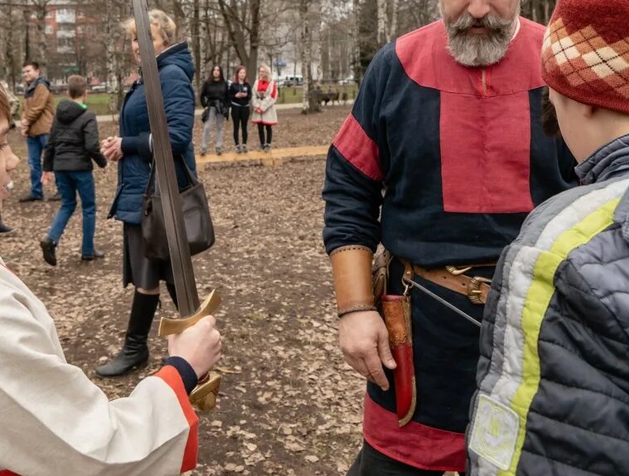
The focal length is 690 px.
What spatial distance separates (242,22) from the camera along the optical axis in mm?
19609

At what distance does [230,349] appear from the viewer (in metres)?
4.68

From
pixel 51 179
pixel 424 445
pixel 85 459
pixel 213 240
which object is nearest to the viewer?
pixel 85 459

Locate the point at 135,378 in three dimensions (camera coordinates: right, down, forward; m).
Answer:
(-1.06, 0.83, 4.23)

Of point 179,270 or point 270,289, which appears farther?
point 270,289

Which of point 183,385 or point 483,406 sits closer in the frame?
point 483,406

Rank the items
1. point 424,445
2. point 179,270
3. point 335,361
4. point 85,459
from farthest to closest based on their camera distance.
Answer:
point 335,361 → point 424,445 → point 179,270 → point 85,459

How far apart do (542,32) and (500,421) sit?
1.45 m

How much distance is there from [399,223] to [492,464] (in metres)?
1.07

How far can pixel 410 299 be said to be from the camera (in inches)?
76.1

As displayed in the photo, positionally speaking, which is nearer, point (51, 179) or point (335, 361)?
point (335, 361)

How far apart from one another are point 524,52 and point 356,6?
31221mm

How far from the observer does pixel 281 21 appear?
29348 mm

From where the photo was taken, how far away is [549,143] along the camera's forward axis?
182 cm

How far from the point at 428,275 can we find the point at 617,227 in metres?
1.07

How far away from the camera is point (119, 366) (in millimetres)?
4218

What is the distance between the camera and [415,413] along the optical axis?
75.5 inches

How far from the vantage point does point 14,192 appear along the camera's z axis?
10.4 metres

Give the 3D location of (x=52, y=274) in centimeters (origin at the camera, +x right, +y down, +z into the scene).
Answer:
(-239, 32, 650)

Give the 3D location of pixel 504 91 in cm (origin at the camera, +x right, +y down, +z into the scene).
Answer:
(53, -41, 185)

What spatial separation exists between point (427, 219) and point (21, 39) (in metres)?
35.3

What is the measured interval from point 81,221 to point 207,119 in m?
5.75

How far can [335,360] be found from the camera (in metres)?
4.57
